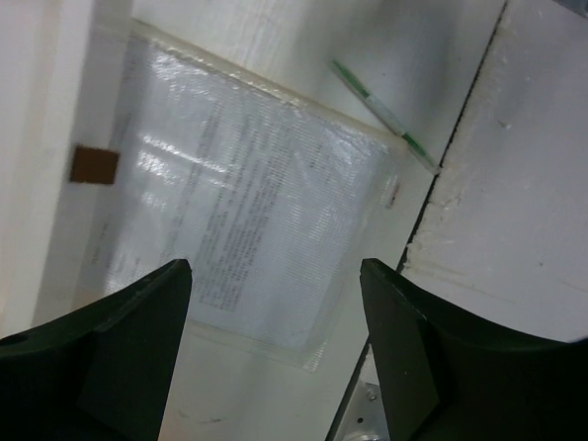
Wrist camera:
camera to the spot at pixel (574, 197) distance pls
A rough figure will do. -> 16 in
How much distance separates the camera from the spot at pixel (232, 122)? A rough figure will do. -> 13 in
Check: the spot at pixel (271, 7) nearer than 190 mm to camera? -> no
